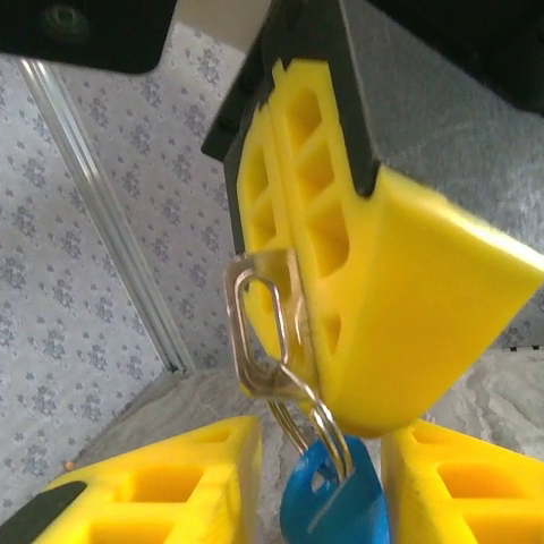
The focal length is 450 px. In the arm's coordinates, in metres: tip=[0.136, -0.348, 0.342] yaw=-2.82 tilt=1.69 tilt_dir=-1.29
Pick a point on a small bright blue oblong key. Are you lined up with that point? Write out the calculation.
Small bright blue oblong key: pixel (345, 512)
Going straight down, the gripper lands at: (320, 440)
Gap right in the picture: about 0.003 m
Gap up in the picture: about -0.011 m
Picture right, in the arm's axes = (cos(yaw), sin(yaw)) = (cos(-2.82), sin(-2.82)) = (-0.949, -0.316)
Picture up, in the arm's axes = (-sin(yaw), cos(yaw)) = (0.316, -0.949)
Move = gap right * picture right + gap up * picture up = 0.003 * (-0.949, -0.316) + (-0.011) * (0.316, -0.949) = (-0.006, 0.009) m
Goal = tip + move = (0.136, -0.348) + (-0.006, 0.009) = (0.130, -0.339) m
Length of the move = sqrt((-0.006)^2 + 0.009^2) = 0.011 m
Lined up (within 0.02 m)? 0.011 < 0.02, so yes
